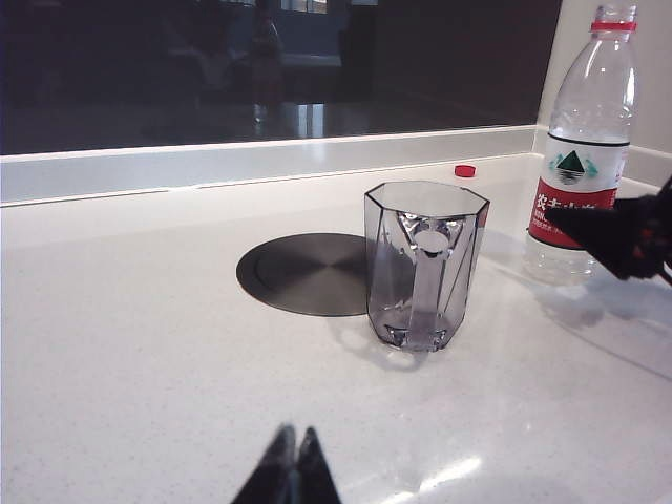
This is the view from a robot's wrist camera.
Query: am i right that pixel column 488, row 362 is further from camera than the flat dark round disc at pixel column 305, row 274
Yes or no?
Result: no
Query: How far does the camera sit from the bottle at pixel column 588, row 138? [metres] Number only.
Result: 0.366
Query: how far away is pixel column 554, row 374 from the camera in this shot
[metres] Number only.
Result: 0.317
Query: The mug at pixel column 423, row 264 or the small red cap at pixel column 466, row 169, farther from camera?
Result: small red cap
